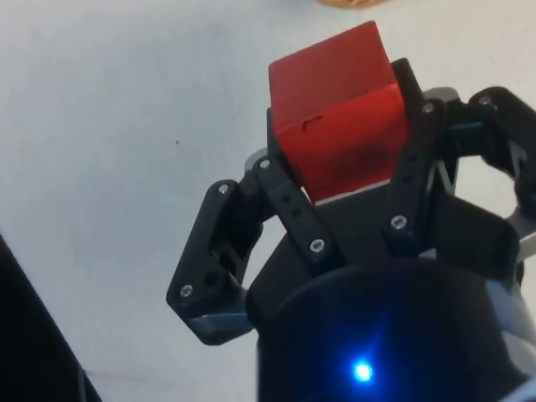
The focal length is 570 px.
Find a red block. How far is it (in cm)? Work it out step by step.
Pixel: (339, 120)
Edge pixels: (278, 137), (399, 92)
Size in the image = √((399 - 278)² + (137 - 92)²) = 129 px
Real size ≈ 4.0 cm
Distance from the camera = focal length · real size / size in the image = 570 · 4.0 / 129 = 17.7 cm
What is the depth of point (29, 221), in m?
0.504
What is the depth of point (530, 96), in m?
0.430
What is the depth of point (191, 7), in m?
0.386
